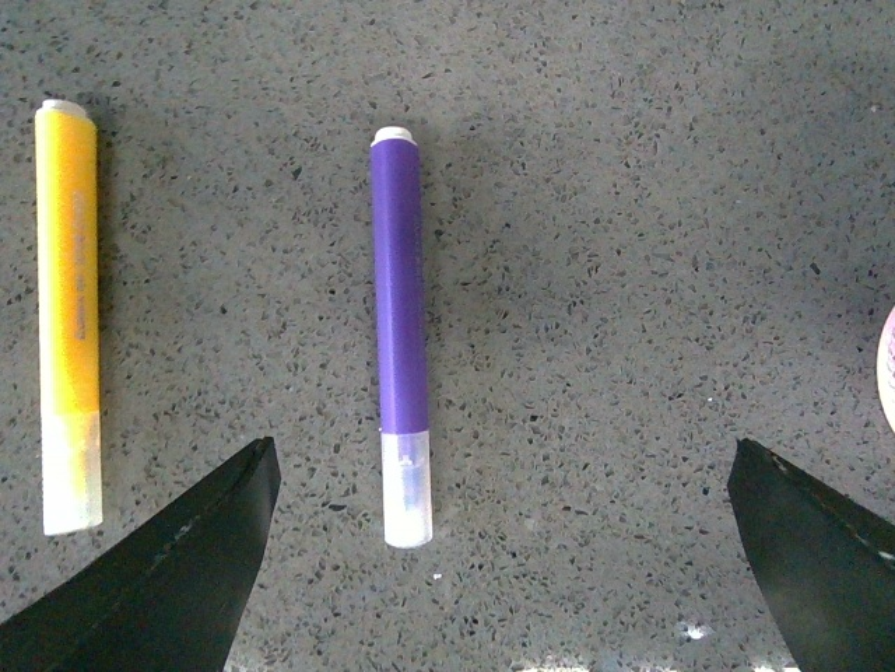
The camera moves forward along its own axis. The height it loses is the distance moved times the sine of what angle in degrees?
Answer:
84°
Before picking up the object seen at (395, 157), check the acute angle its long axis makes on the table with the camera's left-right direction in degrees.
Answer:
87°
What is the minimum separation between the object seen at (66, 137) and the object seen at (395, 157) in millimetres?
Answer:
86 mm
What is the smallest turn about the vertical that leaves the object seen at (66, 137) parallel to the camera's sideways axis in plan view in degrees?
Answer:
88°
